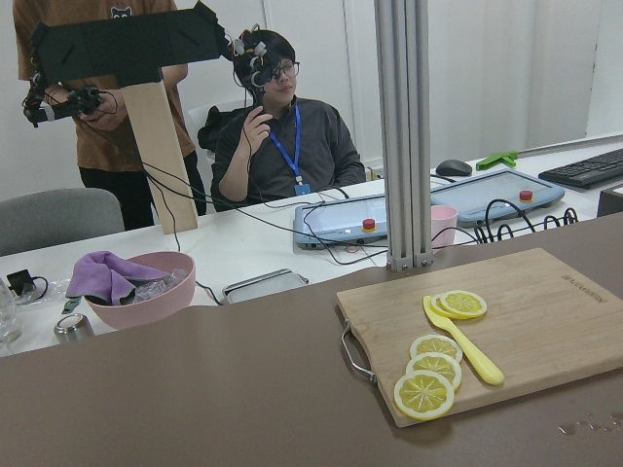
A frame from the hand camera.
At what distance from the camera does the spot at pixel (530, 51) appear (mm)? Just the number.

2343

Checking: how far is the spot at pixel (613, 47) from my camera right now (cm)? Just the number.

203.7

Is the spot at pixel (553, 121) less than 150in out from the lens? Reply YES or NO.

YES

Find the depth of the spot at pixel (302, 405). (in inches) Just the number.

19.5

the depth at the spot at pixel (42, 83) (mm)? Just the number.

1121

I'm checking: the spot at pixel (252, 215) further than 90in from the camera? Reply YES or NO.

NO

